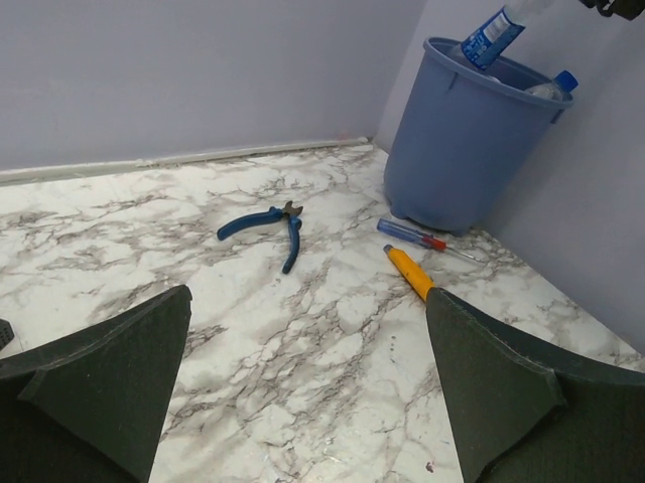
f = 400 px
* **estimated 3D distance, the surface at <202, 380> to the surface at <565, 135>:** 682 mm
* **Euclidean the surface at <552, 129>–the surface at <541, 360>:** 733 mm
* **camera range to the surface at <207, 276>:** 495 mm
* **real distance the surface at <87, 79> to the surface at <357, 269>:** 458 mm
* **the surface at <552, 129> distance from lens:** 681 mm
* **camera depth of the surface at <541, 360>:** 79 mm
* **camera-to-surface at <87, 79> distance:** 534 mm
